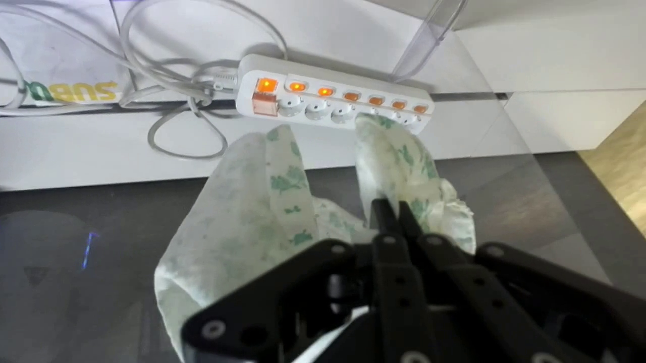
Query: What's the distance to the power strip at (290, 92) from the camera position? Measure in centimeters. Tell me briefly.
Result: From the lens, the power strip at (290, 92) is about 50.3 cm away.
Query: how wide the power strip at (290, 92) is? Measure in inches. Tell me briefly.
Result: The power strip at (290, 92) is roughly 3.3 in across.
